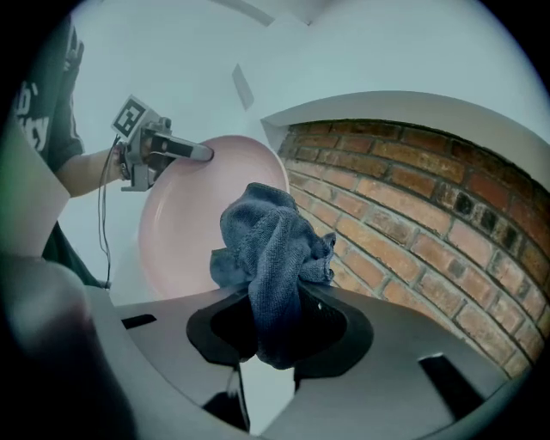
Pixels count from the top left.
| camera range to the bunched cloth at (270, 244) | 9.5 centimeters |
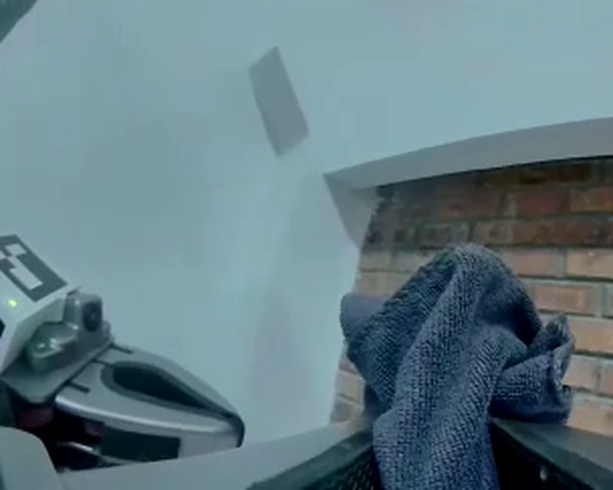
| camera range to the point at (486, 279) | 9.1 centimeters |
